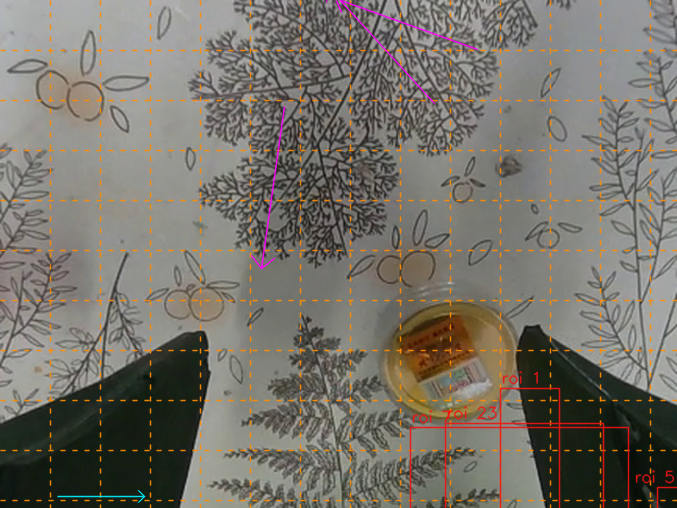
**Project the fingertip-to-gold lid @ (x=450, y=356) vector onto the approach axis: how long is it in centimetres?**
0.6

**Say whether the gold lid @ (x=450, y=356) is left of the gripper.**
No

